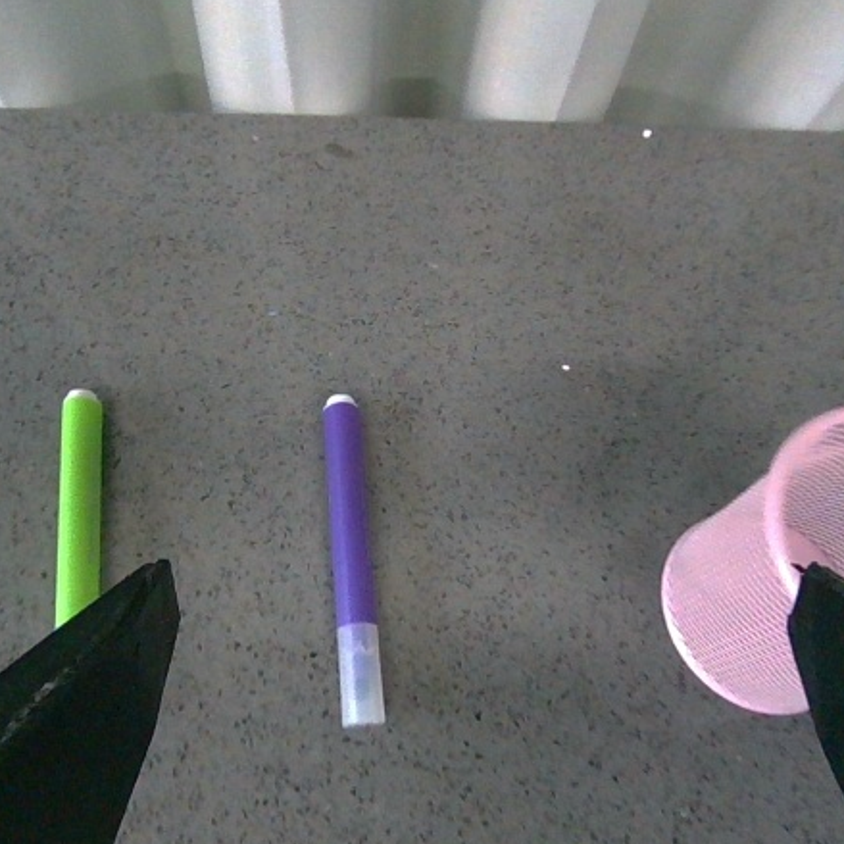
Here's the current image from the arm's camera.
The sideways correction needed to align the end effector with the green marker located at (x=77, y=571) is 13.2 cm left.
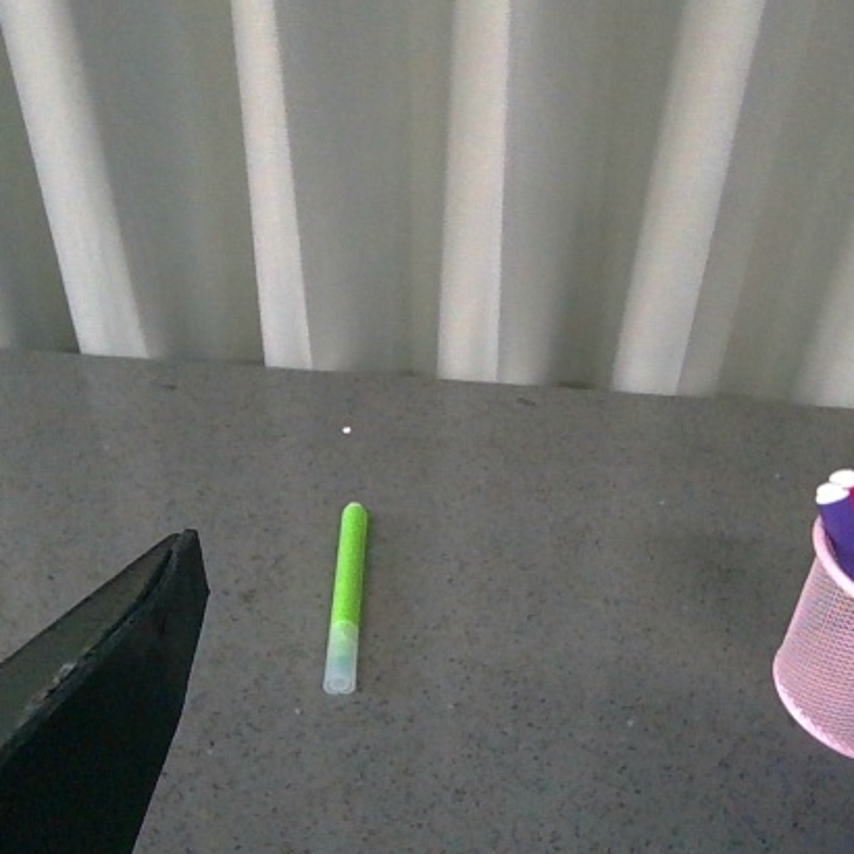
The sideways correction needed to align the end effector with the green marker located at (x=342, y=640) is 6.5 cm left.
